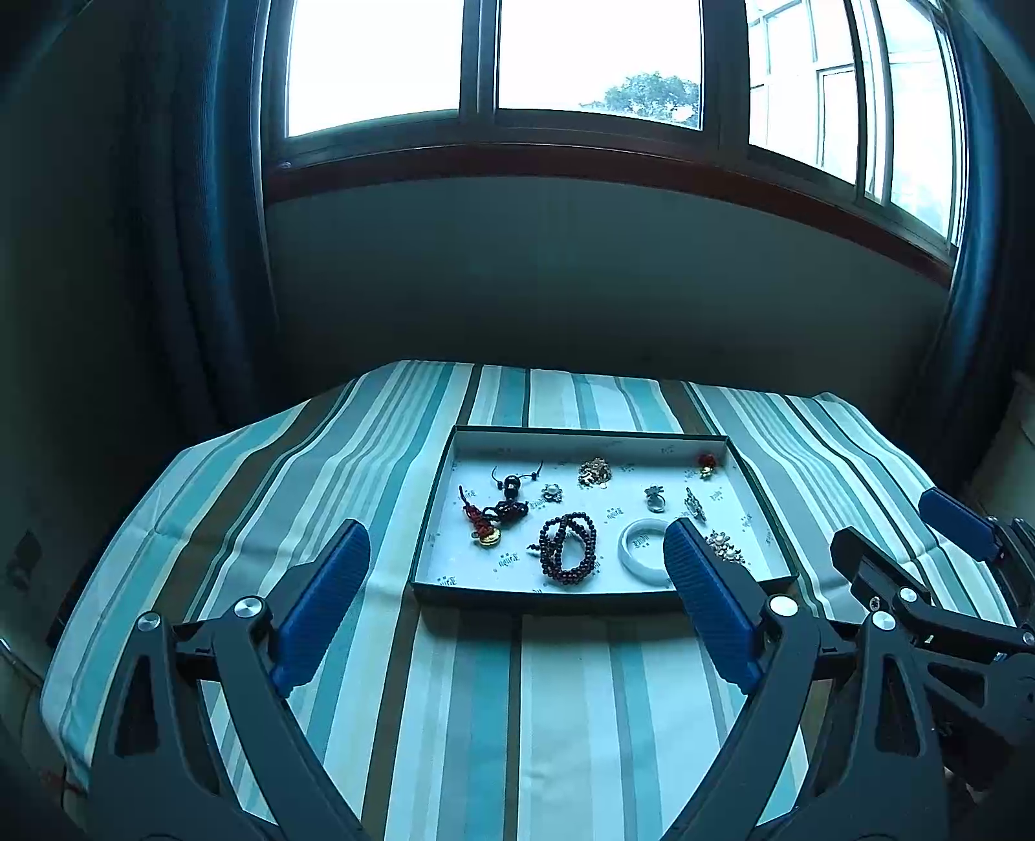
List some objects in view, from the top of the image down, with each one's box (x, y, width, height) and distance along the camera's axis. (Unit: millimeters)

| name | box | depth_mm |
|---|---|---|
| striped tablecloth | [42, 362, 968, 479] | 210 |
| shallow jewelry box | [409, 426, 386, 188] | 424 |
| silver brooch | [578, 457, 34, 29] | 429 |
| silver brooch | [644, 485, 22, 28] | 394 |
| red cord gold pendant | [459, 486, 42, 62] | 347 |
| dark beaded bracelet | [528, 512, 68, 72] | 330 |
| white jade bangle | [617, 518, 53, 67] | 310 |
| silver brooch | [705, 530, 40, 34] | 322 |

